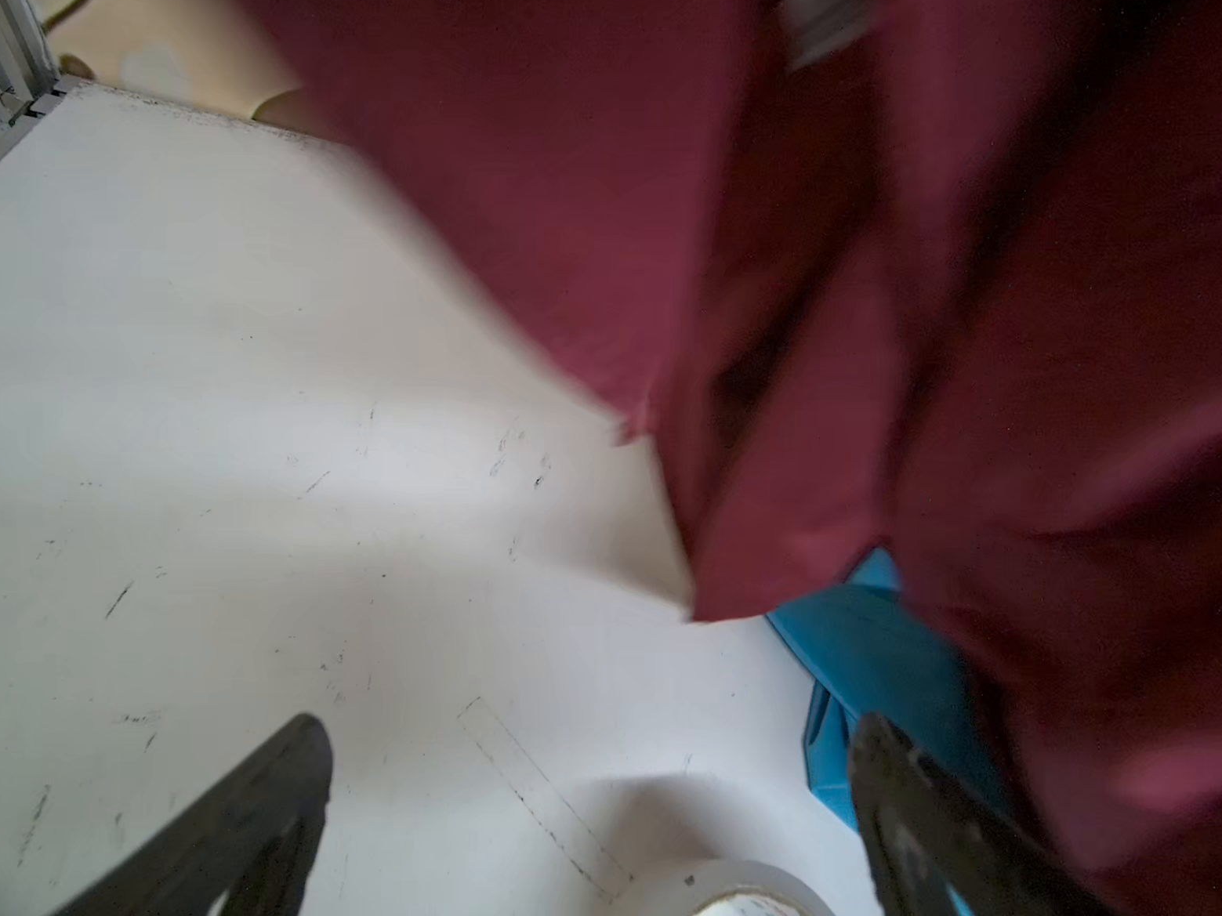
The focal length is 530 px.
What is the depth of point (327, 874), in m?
0.182
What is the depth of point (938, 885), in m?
0.075
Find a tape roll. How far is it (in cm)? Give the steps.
Pixel: (716, 888)
Edge pixels: (627, 887), (809, 887)
Span in the image = 809 - 627 = 182 px
True span ≈ 6.9 cm
Depth = focal length · true span / span in the image = 530 · 6.9 / 182 = 20.1 cm
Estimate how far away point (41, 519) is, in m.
0.214
